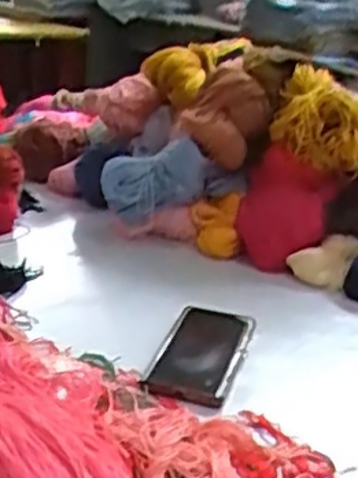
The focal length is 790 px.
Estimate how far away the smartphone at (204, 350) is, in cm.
74.0
